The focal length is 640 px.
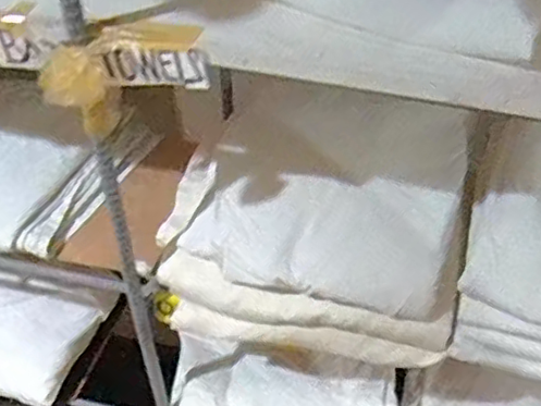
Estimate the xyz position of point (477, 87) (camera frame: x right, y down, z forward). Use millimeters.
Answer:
(168, -94, 512)

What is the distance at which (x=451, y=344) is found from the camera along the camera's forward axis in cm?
72.9

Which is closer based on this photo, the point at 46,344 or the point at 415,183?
the point at 415,183

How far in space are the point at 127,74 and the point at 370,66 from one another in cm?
21.2

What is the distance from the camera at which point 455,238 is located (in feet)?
2.45

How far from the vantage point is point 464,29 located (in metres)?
0.52

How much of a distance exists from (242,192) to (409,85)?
285 mm

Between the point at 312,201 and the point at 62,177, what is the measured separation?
0.38 metres

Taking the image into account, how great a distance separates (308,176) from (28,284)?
602 millimetres

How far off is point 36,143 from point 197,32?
1.487ft

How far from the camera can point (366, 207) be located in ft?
2.42

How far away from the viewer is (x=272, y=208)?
0.74 metres

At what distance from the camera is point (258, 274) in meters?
0.72

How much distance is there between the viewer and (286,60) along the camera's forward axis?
0.55m

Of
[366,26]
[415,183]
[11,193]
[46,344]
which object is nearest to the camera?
[366,26]

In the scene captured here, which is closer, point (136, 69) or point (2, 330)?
point (136, 69)

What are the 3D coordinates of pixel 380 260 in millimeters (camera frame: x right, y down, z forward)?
(125, 65, 716)

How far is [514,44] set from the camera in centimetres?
50.5

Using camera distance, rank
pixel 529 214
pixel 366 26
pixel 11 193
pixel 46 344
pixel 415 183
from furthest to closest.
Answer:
pixel 46 344, pixel 11 193, pixel 415 183, pixel 529 214, pixel 366 26

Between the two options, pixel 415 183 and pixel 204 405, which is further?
pixel 204 405

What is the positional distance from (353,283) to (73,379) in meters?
0.64

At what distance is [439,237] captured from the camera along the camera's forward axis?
73.2 cm

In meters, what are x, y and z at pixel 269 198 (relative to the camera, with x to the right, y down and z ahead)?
(0.000, -0.005, 0.748)
